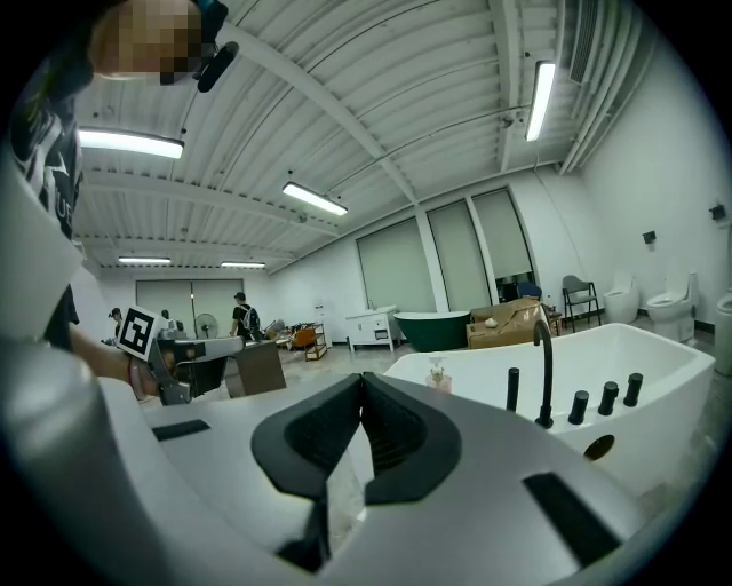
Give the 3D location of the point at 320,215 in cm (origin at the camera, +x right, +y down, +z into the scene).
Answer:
(-91.0, -156.5, 337.8)

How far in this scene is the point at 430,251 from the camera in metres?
3.198

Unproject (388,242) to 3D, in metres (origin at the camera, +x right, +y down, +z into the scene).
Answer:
(0.530, -1.094, 3.769)

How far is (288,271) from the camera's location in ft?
17.794

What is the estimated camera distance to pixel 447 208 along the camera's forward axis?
3.055 metres

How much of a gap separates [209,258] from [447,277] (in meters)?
5.734

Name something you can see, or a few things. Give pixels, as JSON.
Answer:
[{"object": "bathtub", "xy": [641, 367]}]

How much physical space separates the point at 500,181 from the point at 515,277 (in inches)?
70.10

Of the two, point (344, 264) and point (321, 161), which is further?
point (344, 264)

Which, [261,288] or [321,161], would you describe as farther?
[261,288]

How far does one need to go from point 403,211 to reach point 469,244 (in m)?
1.523

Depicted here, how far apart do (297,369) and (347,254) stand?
2.812 m

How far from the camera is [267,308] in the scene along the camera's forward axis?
16.860 feet

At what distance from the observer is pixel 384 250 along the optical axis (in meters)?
3.824

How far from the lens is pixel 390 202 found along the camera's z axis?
3.329m

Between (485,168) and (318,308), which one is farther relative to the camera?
(318,308)

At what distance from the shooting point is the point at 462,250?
296.9cm

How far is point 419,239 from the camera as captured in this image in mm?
3402
